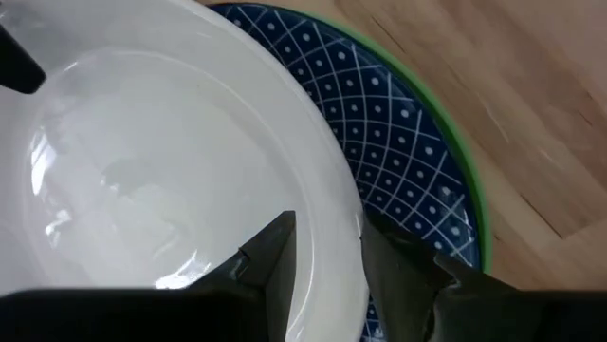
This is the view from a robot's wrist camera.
What about the white plate at pixel (x=143, y=180), within 20 cm of the jaw tips? (yes/no)
Yes

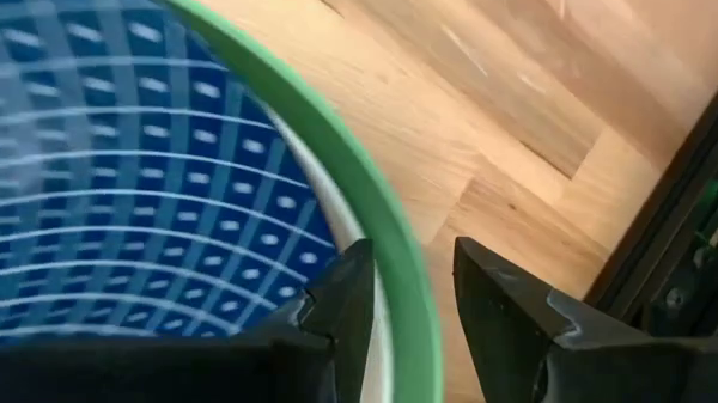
What about the green plate at pixel (x=358, y=200), within 5.1 cm of the jaw tips? (yes/no)
Yes

